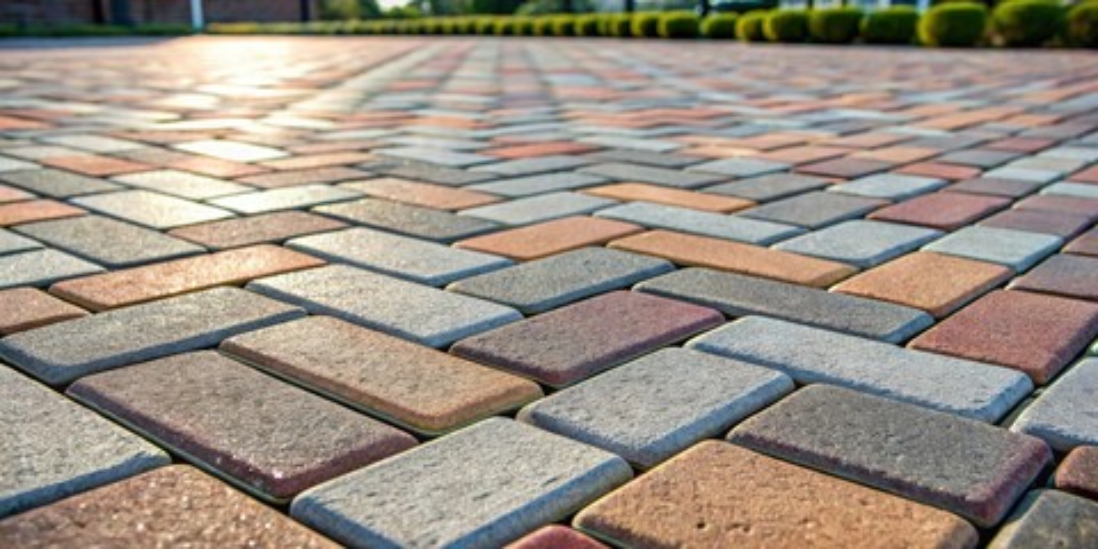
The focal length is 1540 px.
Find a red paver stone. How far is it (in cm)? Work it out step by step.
Pixel: (241, 419)
Opposite edges: (76, 383), (410, 447)
Span in the image = sqrt((410 - 76)^2 + (447 - 383)^2) = 340 px
True span: about 19.5 cm
Distance from the camera = focal length * true span / span in the image = 1540 * 19.5 / 340 = 88.3 cm
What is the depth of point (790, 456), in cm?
85.0
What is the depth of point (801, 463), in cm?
84.5
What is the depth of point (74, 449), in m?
0.842
